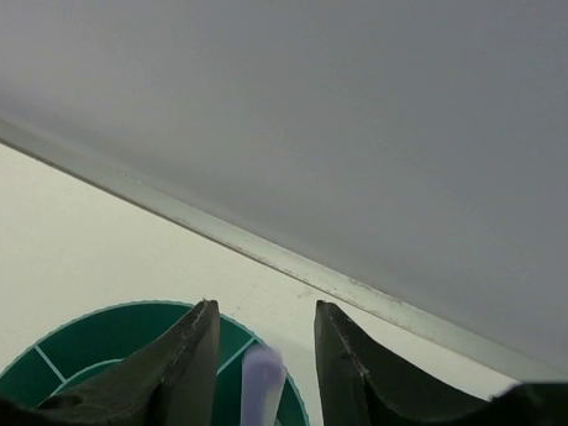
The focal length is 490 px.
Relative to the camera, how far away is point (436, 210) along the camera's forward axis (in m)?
0.301

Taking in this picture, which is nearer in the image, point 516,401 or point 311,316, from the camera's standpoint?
point 516,401

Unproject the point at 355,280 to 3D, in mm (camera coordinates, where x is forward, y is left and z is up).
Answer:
(378, -55, -53)

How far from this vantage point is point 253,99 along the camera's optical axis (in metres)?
0.317

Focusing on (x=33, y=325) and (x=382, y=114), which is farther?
(x=33, y=325)

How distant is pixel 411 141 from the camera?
0.277m

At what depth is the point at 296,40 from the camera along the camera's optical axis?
27.1 cm

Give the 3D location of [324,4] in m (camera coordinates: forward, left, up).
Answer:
(0.248, -0.020, 0.103)

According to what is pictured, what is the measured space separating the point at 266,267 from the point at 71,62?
0.746ft

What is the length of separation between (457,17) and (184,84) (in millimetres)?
188

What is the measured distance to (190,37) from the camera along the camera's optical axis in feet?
1.010

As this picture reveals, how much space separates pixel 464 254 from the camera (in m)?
0.312

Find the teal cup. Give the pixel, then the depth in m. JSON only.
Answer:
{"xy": [122, 326], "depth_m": 0.236}

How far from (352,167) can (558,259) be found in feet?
0.427

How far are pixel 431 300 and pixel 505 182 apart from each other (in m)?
0.122

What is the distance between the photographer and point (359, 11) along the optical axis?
0.241 meters

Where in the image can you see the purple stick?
[254, 413]

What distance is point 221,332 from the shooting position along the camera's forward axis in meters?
0.226

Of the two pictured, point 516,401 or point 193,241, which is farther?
point 193,241
